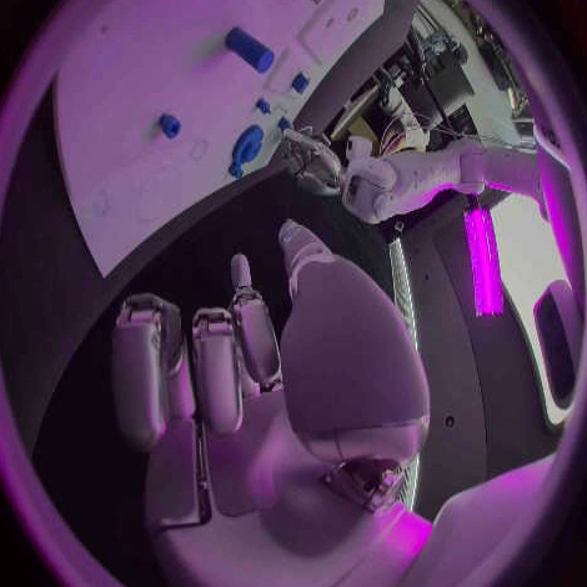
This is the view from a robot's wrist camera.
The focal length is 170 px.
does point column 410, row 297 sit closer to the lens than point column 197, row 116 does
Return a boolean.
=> False
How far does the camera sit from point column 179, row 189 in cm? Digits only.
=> 16.9
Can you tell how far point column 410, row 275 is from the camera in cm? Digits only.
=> 234.2
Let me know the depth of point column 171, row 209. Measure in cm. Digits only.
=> 18.1
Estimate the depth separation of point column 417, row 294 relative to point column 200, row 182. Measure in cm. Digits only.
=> 192.1
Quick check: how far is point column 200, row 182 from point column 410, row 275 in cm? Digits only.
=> 294.1
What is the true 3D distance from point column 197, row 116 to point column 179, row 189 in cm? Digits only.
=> 8.4
